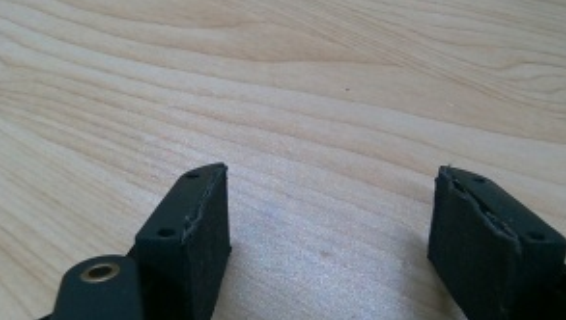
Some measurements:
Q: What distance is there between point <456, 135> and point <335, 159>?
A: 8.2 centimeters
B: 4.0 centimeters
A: B
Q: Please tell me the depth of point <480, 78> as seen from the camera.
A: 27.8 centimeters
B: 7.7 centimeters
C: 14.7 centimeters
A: C
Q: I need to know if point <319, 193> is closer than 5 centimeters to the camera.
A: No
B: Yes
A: A
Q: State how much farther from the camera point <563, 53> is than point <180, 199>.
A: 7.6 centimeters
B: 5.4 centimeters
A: A
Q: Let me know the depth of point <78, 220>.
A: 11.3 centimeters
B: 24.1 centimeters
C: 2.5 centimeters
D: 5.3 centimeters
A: A
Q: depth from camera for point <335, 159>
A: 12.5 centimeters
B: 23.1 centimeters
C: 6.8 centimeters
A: A
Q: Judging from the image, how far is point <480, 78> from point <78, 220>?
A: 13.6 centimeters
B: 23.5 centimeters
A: A
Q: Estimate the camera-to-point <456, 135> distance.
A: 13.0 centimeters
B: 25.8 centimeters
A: A
